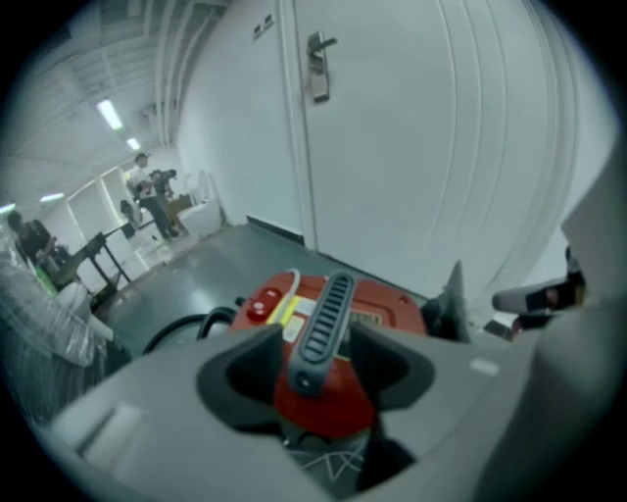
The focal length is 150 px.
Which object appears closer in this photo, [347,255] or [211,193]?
[347,255]

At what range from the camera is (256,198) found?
3.886ft

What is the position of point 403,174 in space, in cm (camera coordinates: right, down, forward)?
(30.1, -26.5, 43.0)

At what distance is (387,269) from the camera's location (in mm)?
674

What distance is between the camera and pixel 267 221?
1.235 metres

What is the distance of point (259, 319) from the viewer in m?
0.168

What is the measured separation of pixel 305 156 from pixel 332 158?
0.515ft

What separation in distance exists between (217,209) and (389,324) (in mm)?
2614

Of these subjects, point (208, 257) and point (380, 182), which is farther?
point (208, 257)

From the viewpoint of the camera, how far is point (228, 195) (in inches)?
63.38

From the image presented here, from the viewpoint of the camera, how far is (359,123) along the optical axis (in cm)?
41.9

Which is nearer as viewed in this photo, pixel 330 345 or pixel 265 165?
pixel 330 345

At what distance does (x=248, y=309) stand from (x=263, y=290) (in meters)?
0.036

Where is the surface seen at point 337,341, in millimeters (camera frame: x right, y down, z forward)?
(19, 77, 113)

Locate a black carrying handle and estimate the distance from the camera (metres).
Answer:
[322,323], 0.127 metres

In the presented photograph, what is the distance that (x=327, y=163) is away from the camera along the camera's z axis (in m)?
0.590

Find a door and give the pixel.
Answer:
[318, 70]

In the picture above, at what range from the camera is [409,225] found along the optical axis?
0.508m

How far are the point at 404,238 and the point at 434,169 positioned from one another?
0.934 ft
